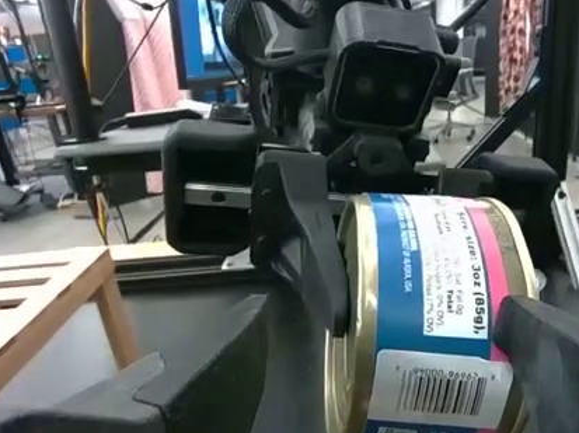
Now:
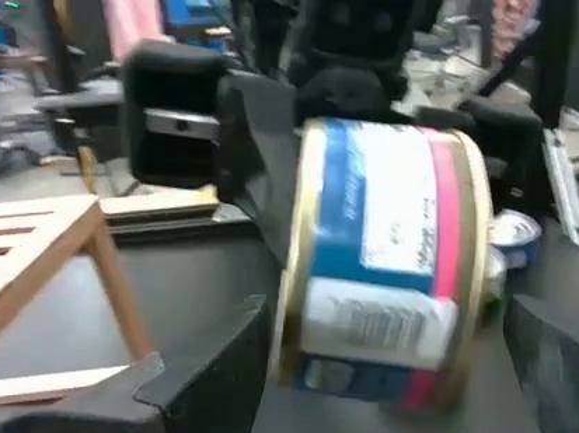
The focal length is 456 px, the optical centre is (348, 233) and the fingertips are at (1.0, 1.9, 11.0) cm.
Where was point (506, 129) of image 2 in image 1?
[523, 184]
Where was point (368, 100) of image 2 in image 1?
[394, 165]
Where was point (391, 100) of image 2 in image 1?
[414, 161]
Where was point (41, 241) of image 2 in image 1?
[54, 292]
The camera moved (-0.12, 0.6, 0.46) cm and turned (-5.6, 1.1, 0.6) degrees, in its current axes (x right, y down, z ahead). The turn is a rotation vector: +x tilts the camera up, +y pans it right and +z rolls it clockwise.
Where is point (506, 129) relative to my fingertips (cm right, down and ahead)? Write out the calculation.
In image 1: (523, 184)
Lens distortion: small
Without the rotation = (523, 184) rotated by (5.6, -1.1, -0.6) degrees = (515, 137)
Disparity in x = 515 - 506 = 9 px, too small to triangulate
Estimated depth: about 21.2 cm
Right of the camera = (x - centre x) * depth / focal length = (506 - 348) * 21.2 / 456 = 7.3 cm
Down from the camera = (y - centre y) * depth / focal length = (129 - 233) * 21.2 / 456 = -4.8 cm
From the fingertips = (right, down, depth) - fingertips = (7.3, -4.8, 21.2) - (1.0, 1.9, 11.0) = (6.3, -6.7, 10.2) cm
Between the fingers? no
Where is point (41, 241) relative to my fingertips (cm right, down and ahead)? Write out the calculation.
In image 1: (54, 292)
Lens distortion: small
Without the rotation = (54, 292) rotated by (5.6, -1.1, -0.6) degrees = (44, 251)
Disparity in y = 251 - 241 = 10 px
Pixels from centre = 251 - 233 = 18 px
Depth = (focal length * move down - pixels from centre * move ahead) / disparity = (456 * 0.6 - 18 * 0.46) / 10 = (273.6 - 8.28) / 10 = 265.32 / 10 = 26.5 cm
Right of the camera: about -18.1 cm
Down from the camera: about 0.5 cm
From the fingertips = (right, down, depth) - fingertips = (-18.1, 0.5, 26.5) - (1.0, 1.9, 11.0) = (-19.1, -1.4, 15.5) cm
Between the fingers? no
